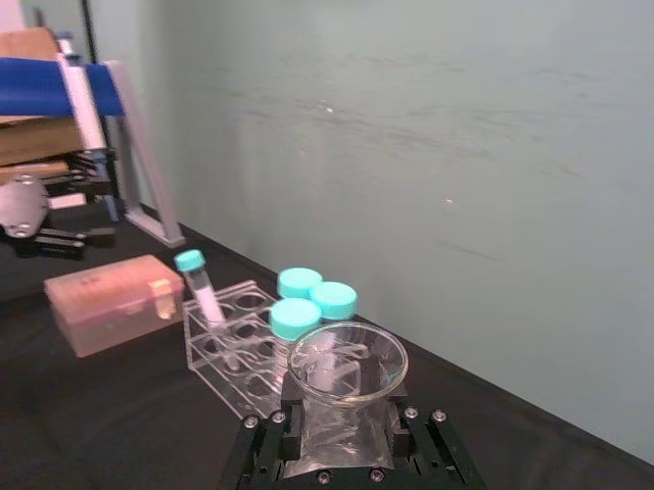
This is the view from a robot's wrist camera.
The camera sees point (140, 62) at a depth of 139.2 cm.
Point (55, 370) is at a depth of 37.6 cm.
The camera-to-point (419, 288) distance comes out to 86.7 cm.
